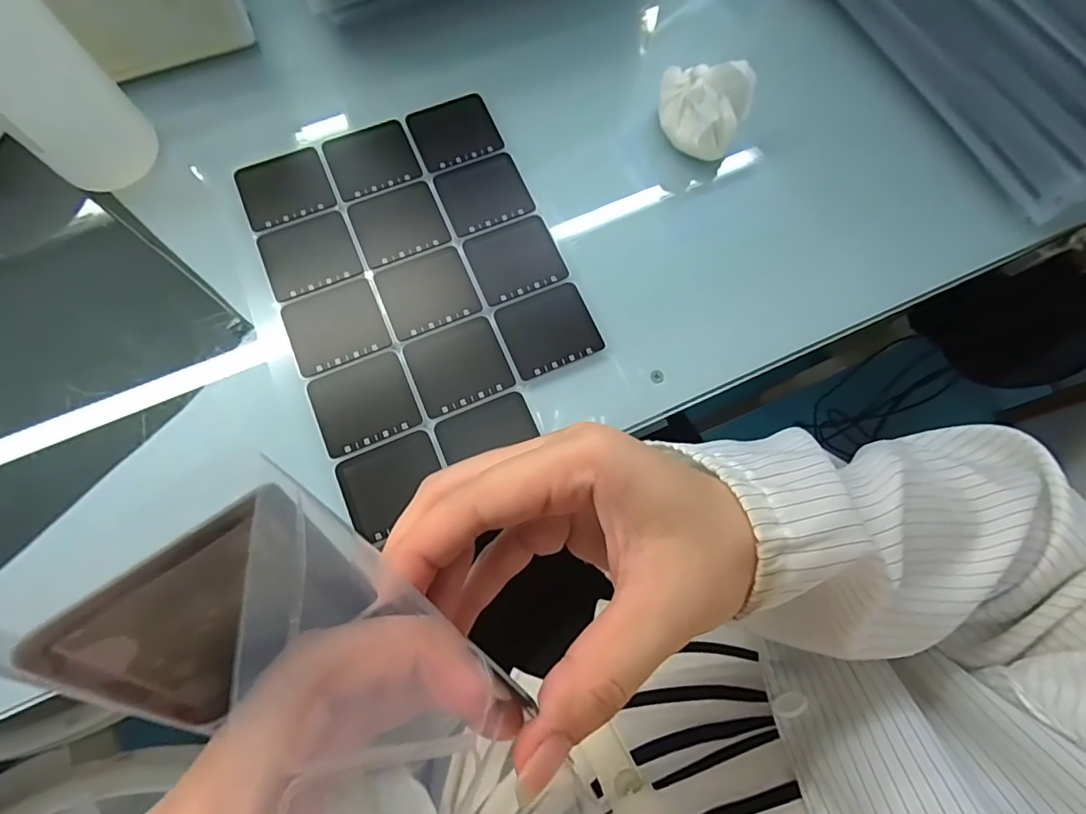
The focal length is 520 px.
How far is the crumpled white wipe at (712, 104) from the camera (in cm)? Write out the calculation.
Opposite edges: (705, 64), (706, 161)
Actual size ≈ 6.3 cm
Apparent size = √((706 − 705)² + (161 − 64)²) = 97 px
Depth = focal length × actual size ÷ apparent size = 520 × 6.3 ÷ 97 = 33.8 cm
